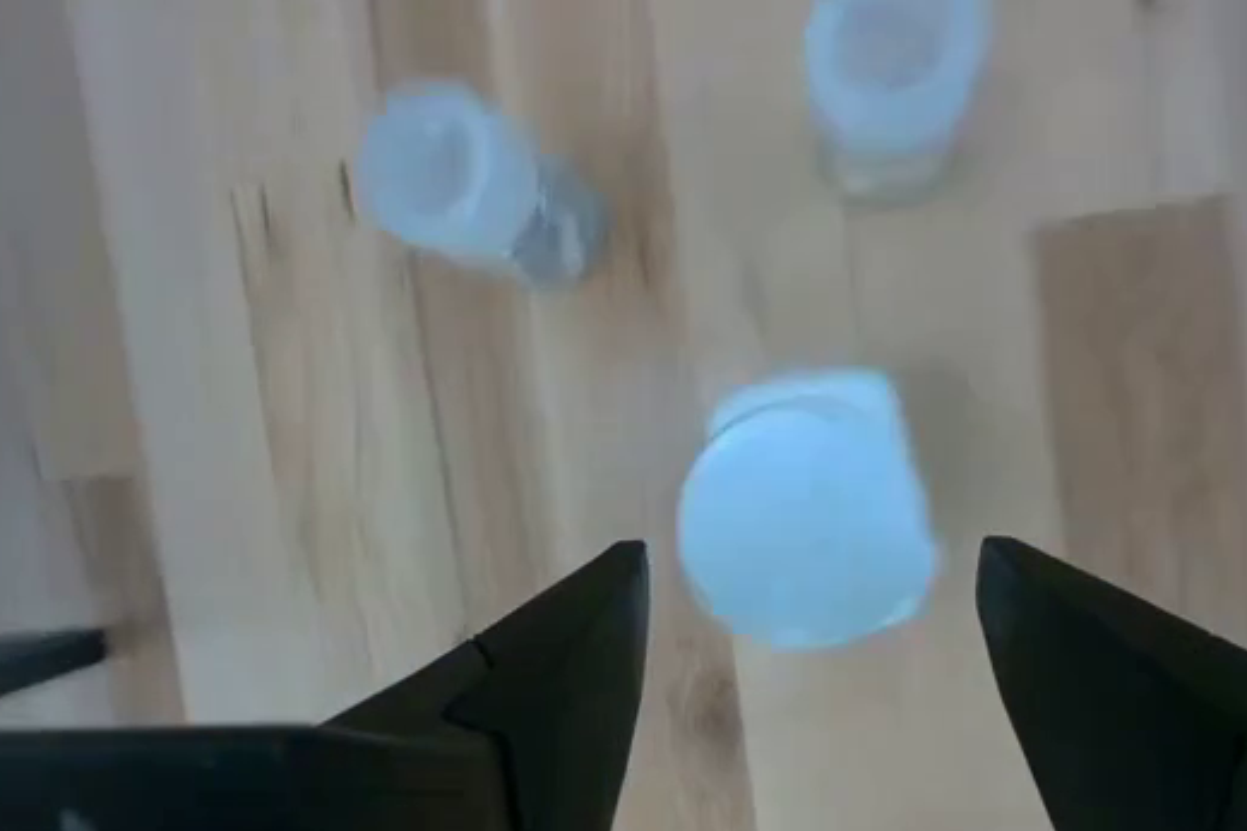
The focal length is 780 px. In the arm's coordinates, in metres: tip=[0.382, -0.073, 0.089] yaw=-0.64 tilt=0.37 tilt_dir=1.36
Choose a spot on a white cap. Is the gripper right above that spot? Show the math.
White cap: pixel (806, 515)
Going straight down, the gripper lands at: (817, 563)
Error right in the image ~ -0.002 m
Error up in the image ~ 0.007 m
Image right, in the arm's axes = (cos(yaw), sin(yaw)) = (cos(-0.64), sin(-0.64)) = (0.802, -0.597)
Image up, in the arm's axes = (-sin(yaw), cos(yaw)) = (0.597, 0.802)
Move = error right * image right + error up * image up = -0.002 * (0.802, -0.597) + 0.007 * (0.597, 0.802) = (0.003, 0.007) m
New position = tip + move = (0.382, -0.073) + (0.003, 0.007) = (0.385, -0.066) m
Length of the move = sqrt(0.003**2 + 0.007**2) = 0.008 m
Lined up (within 0.02 m)? 0.008 < 0.02, so yes
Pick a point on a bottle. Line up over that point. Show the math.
Bottle: pixel (484, 202)
Going straight down, the gripper lands at: (817, 563)
Error right in the image ~ -0.067 m
Error up in the image ~ 0.066 m
Image right, in the arm's axes = (cos(yaw), sin(yaw)) = (cos(-0.64), sin(-0.64)) = (0.802, -0.597)
Image up, in the arm's axes = (-sin(yaw), cos(yaw)) = (0.597, 0.802)
Move = error right * image right + error up * image up = -0.067 * (0.802, -0.597) + 0.066 * (0.597, 0.802) = (-0.014, 0.093) m
New position = tip + move = (0.382, -0.073) + (-0.014, 0.093) = (0.368, 0.020) m
Length of the move = sqrt((-0.014)**2 + 0.093**2) = 0.094 m
Already lined up (within 0.02 m)? 0.094 >= 0.02, so no
